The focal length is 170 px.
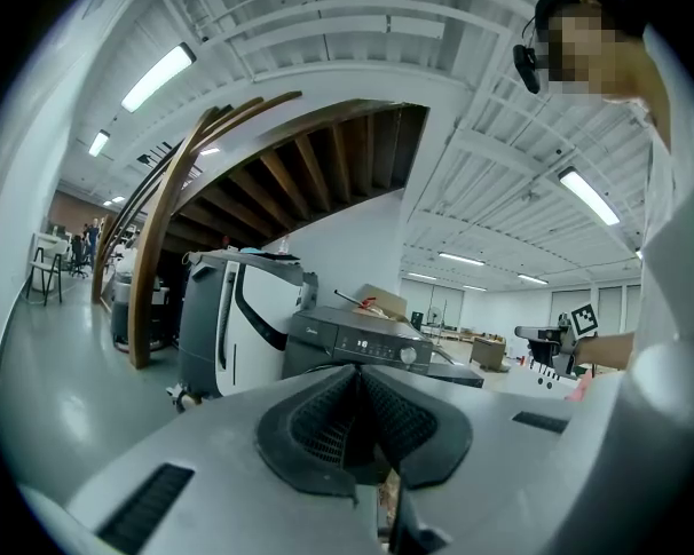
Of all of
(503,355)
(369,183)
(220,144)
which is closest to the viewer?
(220,144)

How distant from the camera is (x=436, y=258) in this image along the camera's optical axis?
3.840 meters

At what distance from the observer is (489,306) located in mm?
4413

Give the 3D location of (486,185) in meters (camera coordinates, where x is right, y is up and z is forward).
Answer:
(1.665, 1.121, 1.600)

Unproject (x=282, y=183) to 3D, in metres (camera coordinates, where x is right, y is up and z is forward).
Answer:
(-0.543, 0.789, 1.308)

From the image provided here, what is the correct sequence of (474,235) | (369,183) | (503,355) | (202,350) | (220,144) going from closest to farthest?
(202,350)
(220,144)
(369,183)
(474,235)
(503,355)

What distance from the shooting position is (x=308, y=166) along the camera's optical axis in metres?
1.245

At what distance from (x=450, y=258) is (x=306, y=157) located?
11.754ft

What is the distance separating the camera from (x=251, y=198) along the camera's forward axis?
1398 mm

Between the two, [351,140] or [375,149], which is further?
[375,149]

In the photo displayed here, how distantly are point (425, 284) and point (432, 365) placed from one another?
418.5 centimetres

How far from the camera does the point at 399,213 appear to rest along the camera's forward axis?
2.100 metres

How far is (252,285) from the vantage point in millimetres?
829

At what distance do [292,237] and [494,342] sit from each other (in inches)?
180.58

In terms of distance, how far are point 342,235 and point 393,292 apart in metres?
0.937

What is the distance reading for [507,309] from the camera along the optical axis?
401.3cm

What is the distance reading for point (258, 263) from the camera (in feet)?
2.820

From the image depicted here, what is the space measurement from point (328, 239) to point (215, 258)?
55.81 inches

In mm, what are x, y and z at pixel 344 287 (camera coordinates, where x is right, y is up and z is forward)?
(-35, -124, 2069)

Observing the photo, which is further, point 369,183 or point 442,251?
point 442,251

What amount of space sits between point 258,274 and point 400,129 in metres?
1.653

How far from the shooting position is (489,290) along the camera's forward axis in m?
4.434

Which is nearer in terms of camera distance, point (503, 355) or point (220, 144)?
point (220, 144)
